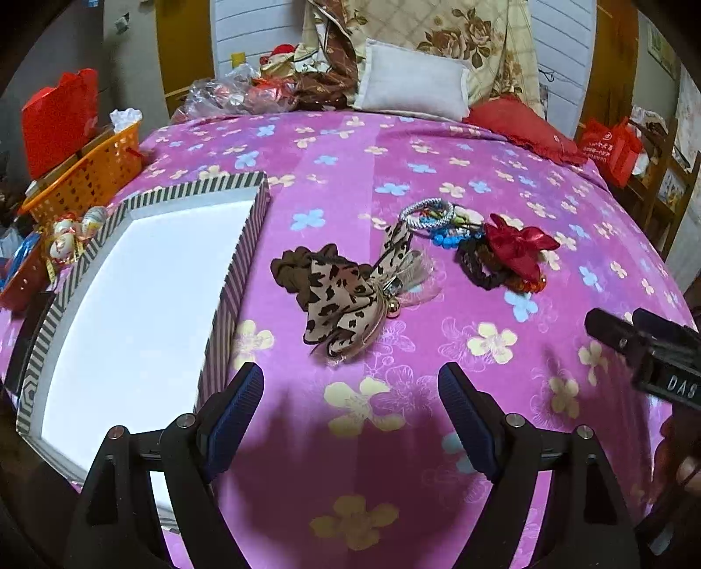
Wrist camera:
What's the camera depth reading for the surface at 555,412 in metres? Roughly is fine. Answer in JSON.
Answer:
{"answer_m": 0.14}
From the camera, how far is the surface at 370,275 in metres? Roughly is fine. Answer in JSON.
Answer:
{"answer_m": 0.20}
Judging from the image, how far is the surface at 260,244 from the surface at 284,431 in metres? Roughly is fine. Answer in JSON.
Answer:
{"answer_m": 0.17}
